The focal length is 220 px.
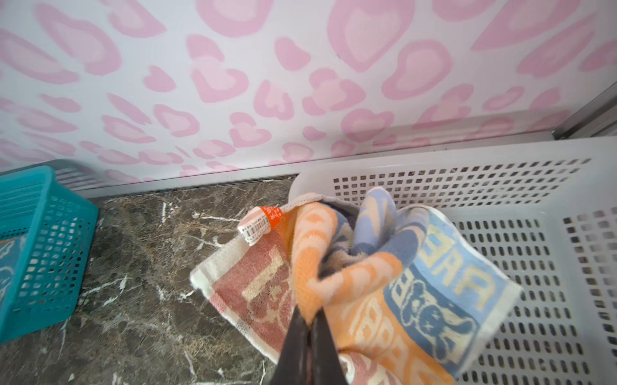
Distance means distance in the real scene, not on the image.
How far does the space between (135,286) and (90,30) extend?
0.35 metres

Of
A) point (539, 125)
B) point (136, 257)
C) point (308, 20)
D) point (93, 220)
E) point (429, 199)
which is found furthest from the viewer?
point (93, 220)

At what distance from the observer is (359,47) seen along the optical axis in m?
0.21

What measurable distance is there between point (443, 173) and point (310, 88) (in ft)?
0.57

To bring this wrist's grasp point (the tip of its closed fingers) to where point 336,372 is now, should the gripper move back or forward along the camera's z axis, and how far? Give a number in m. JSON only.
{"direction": "back", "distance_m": 0.035}

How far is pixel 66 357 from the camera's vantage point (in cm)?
35.7

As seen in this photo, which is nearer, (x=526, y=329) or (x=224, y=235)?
(x=526, y=329)

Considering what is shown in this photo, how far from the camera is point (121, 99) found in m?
0.26

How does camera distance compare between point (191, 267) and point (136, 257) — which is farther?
point (136, 257)

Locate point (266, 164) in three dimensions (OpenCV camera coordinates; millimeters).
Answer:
(-75, -51, 404)

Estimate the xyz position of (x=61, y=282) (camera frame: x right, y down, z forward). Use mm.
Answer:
(-409, 140, 359)

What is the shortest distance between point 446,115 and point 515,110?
0.09 metres

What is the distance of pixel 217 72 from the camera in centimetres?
23.1

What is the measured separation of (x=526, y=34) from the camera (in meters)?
0.20

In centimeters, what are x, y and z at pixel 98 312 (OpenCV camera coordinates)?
(-35.9, 19.3, 37.1)

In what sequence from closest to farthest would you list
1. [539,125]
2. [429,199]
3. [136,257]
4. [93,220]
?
[429,199]
[539,125]
[136,257]
[93,220]

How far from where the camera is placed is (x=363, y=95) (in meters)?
0.26

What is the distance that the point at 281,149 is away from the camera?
36.2 centimetres

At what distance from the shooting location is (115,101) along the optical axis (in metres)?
0.27

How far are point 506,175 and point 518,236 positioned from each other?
93 mm

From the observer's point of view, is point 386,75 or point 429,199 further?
point 429,199

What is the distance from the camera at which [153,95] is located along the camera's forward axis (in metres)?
0.26

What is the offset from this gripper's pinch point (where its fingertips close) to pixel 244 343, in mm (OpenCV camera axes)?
(-88, 149, 211)

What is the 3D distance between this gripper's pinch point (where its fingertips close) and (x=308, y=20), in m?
0.21

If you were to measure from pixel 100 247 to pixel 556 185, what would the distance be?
704 millimetres

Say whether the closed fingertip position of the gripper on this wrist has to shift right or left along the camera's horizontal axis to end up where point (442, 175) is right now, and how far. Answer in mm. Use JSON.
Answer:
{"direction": "right", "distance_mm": 152}

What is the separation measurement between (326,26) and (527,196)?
290 millimetres
